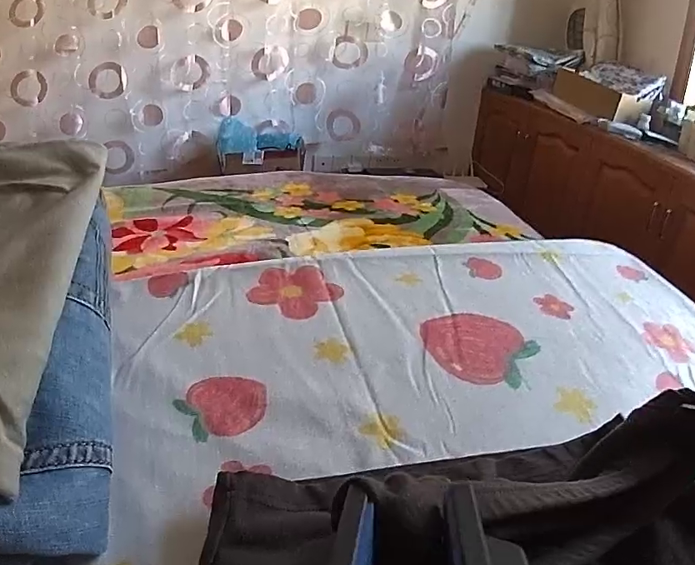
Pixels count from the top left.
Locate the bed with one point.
392,349
